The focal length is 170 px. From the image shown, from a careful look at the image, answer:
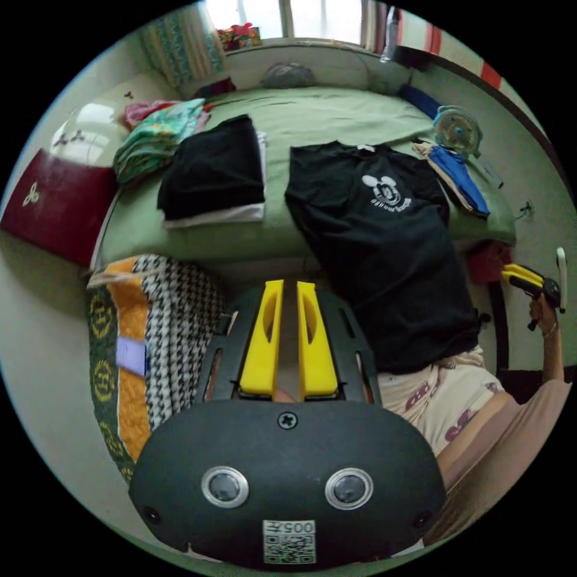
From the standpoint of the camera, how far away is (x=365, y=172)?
41.0cm

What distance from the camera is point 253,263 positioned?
1.905 ft

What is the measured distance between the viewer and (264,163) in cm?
41.4

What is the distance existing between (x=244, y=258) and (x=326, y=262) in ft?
0.734

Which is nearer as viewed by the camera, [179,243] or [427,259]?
[427,259]

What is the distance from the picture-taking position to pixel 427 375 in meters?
0.247

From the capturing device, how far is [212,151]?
33.3 cm

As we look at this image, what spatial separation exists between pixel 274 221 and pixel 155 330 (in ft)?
1.367

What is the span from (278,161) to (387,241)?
399 millimetres

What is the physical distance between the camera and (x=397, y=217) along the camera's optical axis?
0.382m

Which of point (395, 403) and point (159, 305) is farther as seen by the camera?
point (159, 305)

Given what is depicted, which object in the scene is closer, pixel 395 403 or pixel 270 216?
pixel 395 403

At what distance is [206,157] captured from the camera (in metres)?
0.324

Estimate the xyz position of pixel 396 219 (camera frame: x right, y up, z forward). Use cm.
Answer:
(28.3, 19.6, 38.2)

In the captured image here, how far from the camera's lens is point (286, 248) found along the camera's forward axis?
443 mm

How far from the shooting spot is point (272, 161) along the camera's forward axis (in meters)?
0.426

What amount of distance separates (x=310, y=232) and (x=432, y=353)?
1.255ft

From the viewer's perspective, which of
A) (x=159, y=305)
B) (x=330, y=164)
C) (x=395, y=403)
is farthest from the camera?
(x=330, y=164)

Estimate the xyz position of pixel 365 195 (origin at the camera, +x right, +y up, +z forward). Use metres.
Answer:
(0.201, 0.266, 0.396)

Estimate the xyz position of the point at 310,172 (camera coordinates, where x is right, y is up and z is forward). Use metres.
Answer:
(0.052, 0.344, 0.415)

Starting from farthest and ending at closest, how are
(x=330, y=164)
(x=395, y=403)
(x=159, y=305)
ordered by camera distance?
(x=330, y=164) > (x=159, y=305) > (x=395, y=403)

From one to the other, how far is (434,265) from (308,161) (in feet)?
1.453

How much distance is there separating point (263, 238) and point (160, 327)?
0.351 metres
